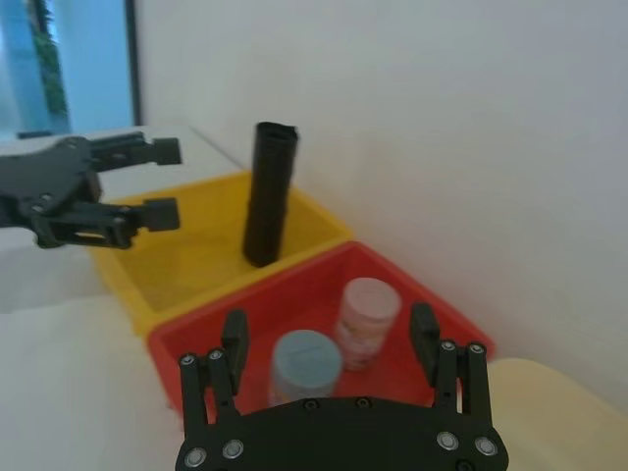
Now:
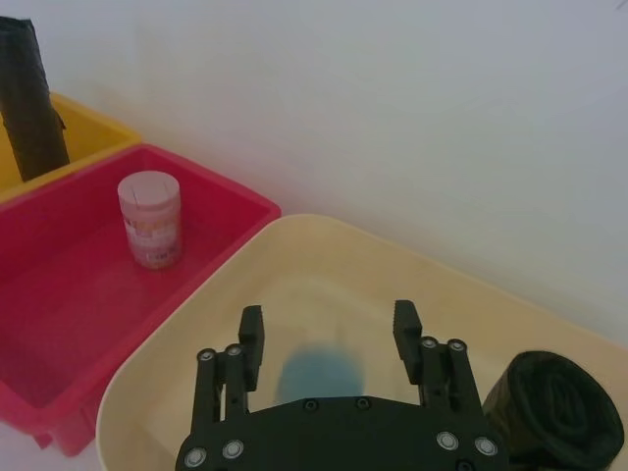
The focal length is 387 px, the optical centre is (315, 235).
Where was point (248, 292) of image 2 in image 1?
hidden
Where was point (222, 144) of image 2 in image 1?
[422, 252]
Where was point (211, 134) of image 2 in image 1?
[413, 241]
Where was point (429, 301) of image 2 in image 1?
out of view
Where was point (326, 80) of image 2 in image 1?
[571, 225]
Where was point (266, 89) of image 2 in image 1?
[492, 216]
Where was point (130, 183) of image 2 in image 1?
[357, 292]
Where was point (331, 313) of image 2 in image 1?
out of view
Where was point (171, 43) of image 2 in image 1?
[399, 155]
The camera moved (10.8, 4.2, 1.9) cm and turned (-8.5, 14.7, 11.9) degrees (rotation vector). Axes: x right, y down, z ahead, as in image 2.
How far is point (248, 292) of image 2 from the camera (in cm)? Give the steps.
Same point in image 1: hidden, so can't triangulate
Depth by eye ~ 33.3 cm
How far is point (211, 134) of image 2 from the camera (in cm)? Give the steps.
Same point in image 1: (413, 241)
Lens distortion: small
Without the rotation = (413, 241) rotated by (8.5, -14.7, -11.9) degrees = (306, 174)
Parallax in x = 306 - 211 = 95 px
Pixels from centre = 306 - 315 = -9 px
Depth = (focal length * move right - pixels from centre * move ahead) / parallax = (387 * 10.8 - (-9) * 1.9) / 95 = (4179.6 - (-17.1)) / 95 = 4196.7 / 95 = 44.2 cm
